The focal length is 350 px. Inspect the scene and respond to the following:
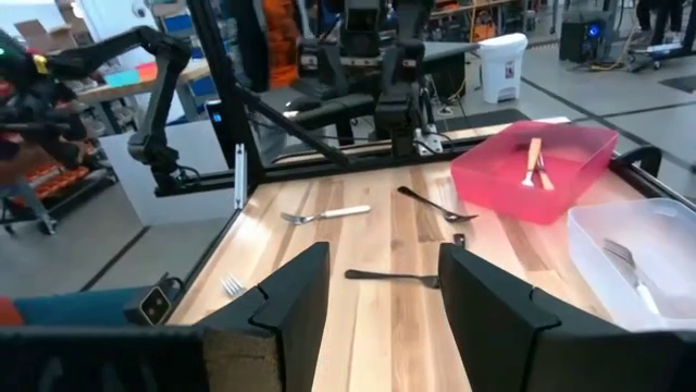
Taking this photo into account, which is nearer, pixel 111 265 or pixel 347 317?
pixel 347 317

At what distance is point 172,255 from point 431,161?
77.33 inches

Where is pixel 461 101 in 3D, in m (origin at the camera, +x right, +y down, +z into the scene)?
(1.189, -1.049, 3.819)

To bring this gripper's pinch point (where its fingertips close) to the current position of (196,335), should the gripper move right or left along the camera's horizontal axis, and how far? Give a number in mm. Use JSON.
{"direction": "left", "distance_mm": 26}

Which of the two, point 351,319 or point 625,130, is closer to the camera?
point 351,319

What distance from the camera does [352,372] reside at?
1.235ft

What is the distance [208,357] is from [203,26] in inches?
31.40

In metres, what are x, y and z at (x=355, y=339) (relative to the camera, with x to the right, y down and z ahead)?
(0.003, 0.167, 0.414)

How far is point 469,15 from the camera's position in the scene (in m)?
5.316

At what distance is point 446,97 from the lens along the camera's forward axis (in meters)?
3.767

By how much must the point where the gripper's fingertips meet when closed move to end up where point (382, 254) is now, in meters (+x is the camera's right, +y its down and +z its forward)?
(0.035, 0.068, 0.435)

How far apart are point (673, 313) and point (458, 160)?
0.355m

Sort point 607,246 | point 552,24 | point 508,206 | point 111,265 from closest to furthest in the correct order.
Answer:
point 607,246 < point 508,206 < point 111,265 < point 552,24

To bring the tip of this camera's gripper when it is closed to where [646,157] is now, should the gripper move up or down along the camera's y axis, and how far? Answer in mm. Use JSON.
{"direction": "up", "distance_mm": 88}

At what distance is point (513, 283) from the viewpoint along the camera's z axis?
0.077 metres

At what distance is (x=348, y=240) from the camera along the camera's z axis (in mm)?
593

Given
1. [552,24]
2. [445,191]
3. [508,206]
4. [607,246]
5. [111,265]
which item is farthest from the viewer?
[552,24]

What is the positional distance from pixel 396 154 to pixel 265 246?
1.198ft

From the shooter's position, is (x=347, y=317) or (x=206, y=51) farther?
(x=206, y=51)

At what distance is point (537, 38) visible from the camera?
5244 mm

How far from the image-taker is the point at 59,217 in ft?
9.951

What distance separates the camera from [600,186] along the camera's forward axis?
1.930ft

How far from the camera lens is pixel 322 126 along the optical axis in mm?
1144

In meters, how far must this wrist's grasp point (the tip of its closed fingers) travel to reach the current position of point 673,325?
0.340

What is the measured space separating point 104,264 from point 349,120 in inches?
80.50

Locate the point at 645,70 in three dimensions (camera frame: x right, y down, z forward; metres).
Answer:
(3.039, -1.327, 3.601)

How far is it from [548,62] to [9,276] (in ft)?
19.161
